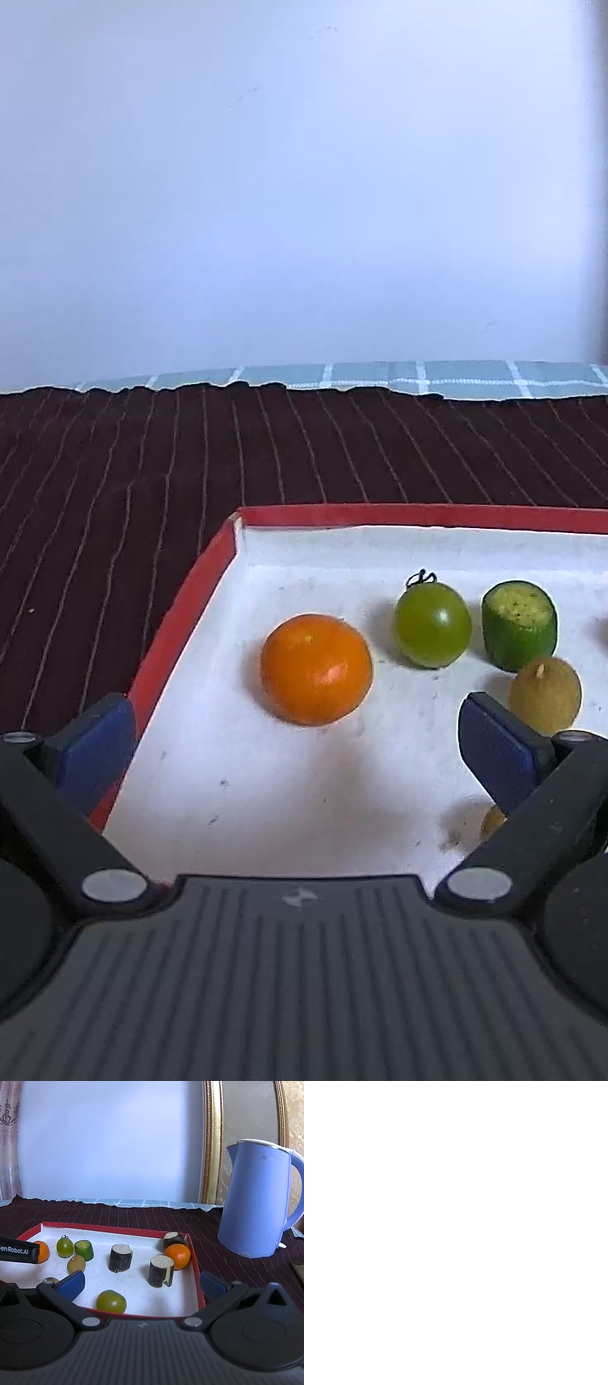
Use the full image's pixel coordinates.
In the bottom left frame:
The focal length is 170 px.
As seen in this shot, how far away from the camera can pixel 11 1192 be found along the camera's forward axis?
3.123 ft

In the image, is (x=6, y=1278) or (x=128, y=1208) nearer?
(x=6, y=1278)

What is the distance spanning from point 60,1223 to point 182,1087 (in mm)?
803

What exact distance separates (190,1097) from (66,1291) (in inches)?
34.96

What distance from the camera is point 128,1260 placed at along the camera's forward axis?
251 mm

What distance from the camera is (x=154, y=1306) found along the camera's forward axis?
20.1 centimetres

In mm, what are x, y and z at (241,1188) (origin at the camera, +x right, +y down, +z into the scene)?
(173, -83, 297)

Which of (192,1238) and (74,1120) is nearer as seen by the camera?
(192,1238)

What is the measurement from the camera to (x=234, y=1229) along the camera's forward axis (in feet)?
1.06

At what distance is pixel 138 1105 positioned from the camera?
2.239ft

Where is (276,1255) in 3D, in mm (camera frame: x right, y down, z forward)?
(262, 48, 296)

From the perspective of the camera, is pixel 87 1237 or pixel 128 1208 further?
pixel 128 1208

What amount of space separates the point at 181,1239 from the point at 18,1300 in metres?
0.26

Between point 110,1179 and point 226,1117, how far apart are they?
64.7 centimetres

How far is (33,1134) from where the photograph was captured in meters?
0.81

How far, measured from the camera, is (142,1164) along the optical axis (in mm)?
812

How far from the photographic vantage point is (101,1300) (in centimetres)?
17.2

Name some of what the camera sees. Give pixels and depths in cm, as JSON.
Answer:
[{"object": "larger green fruit", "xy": [111, 1302], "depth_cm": 16.9}, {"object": "red-rimmed white tray", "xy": [194, 1268], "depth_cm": 23.5}, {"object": "blue kettle", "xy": [263, 1198], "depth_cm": 27.1}, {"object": "brown round fruit", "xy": [76, 1264], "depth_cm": 23.2}, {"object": "green tomato", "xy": [65, 1247], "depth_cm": 27.0}]
